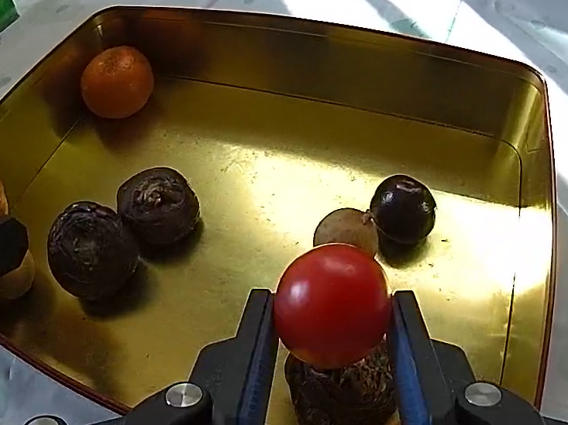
1. Estimate, in the real 3D scene, the distance from the red tomato @ x=331, y=305 to the dark wrinkled fruit @ x=94, y=252. Reply in plain English.
I'd say 10.9 cm.
2. How wide must the gripper open to fit around the red tomato @ x=331, y=305? Reply in plain English.
2.7 cm, roughly.
3. What is the true 3D distance from the dark plum-like fruit @ x=404, y=207 to the gold tray @ x=284, y=120? Reply in plain English.
Somewhere around 8.9 cm.
4. Depth comparison between the dark plum-like fruit @ x=404, y=207 and the gold tray @ x=284, y=120: which is farther? Reply in plain English.
That's the gold tray.
5. Before the grasp: does the dark plum-like fruit @ x=404, y=207 fit within a 4.5 cm grip aperture?
yes
